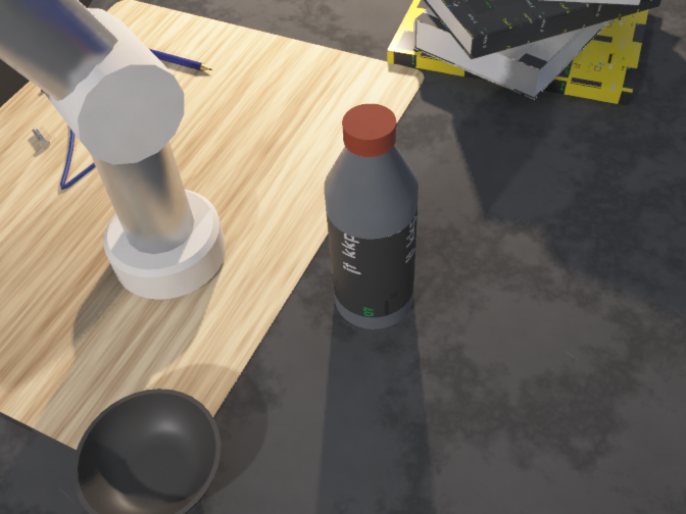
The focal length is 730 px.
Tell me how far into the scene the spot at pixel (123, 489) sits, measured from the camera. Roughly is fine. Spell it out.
forty-five centimetres
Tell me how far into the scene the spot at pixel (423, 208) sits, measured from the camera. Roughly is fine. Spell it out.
fifty-nine centimetres
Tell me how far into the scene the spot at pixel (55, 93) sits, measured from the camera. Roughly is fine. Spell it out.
forty centimetres
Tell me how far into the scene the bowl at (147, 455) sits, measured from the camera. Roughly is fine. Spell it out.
forty-six centimetres
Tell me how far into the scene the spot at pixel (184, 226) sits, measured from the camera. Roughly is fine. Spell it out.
fifty-two centimetres
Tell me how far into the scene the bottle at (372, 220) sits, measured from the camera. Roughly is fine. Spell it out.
forty-three centimetres
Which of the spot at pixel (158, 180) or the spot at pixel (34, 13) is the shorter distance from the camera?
the spot at pixel (34, 13)
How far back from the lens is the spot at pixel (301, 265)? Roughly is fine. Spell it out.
fifty-six centimetres
